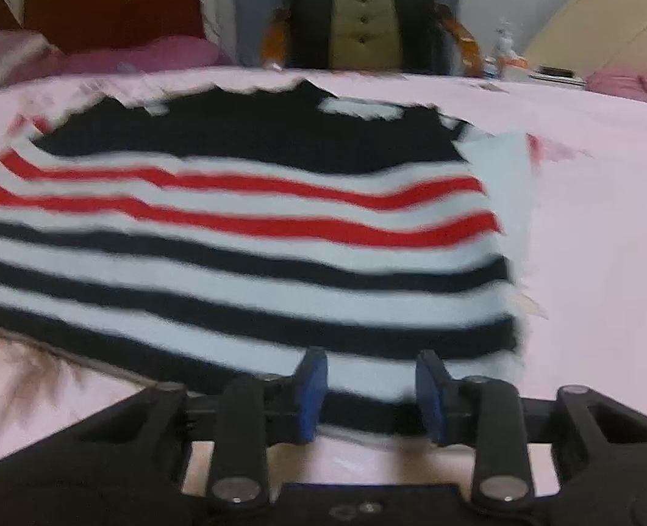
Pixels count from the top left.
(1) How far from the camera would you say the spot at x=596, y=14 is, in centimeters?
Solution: 118.9 cm
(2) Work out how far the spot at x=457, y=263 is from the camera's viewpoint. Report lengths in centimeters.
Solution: 22.9 cm
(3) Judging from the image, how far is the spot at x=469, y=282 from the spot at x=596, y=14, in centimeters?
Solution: 156.0 cm
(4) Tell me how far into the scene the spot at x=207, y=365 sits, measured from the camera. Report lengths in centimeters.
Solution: 20.1 cm
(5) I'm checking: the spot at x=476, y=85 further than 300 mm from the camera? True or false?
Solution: True
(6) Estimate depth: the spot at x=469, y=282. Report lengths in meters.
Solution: 0.218 m
